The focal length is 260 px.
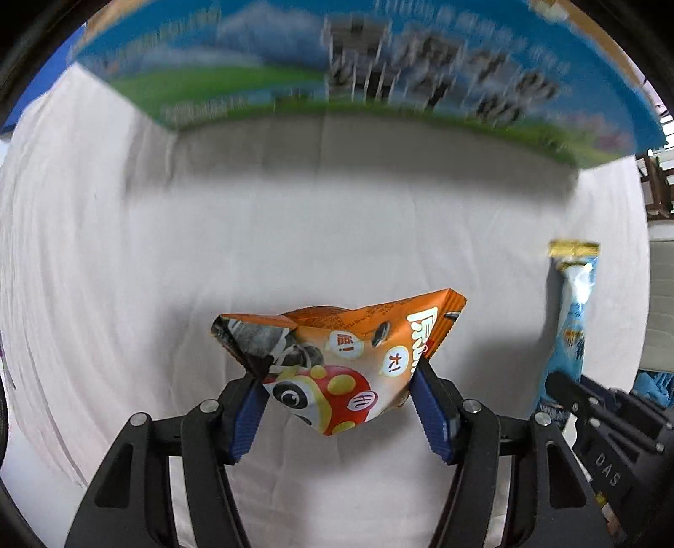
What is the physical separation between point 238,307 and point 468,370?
0.17 m

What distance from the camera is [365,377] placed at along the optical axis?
8.9cm

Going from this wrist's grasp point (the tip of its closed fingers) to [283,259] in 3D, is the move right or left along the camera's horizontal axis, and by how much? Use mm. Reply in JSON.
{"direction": "left", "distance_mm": 37}

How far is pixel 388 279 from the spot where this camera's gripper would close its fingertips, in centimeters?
5.9

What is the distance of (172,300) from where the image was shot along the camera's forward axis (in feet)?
0.55

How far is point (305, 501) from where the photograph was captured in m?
0.17

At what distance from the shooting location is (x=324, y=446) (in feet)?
0.56

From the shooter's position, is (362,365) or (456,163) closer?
(362,365)

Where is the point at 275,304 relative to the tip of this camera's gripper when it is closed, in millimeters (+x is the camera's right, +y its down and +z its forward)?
(-42, -22, 36)

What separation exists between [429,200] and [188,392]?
23.3 cm

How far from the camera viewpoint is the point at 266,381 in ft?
0.29

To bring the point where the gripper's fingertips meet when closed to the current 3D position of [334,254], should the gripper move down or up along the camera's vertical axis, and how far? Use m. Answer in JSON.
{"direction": "up", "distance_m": 0.055}

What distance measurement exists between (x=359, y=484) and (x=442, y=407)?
0.526ft

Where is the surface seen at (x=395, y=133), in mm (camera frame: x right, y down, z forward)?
(39, -108, 159)

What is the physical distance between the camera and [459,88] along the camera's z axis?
0.11 meters

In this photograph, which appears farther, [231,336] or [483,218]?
[483,218]

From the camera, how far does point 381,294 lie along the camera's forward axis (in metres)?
0.16

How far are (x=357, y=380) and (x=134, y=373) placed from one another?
21.6 cm

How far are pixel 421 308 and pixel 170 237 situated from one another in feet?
0.59

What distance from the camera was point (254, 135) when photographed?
16.0cm

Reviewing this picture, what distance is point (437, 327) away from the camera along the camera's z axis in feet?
0.34

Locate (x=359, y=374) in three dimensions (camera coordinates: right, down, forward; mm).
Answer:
(7, 31, 89)

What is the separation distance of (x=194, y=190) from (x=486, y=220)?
214 millimetres

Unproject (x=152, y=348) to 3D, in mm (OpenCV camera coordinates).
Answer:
(-157, 52, 171)
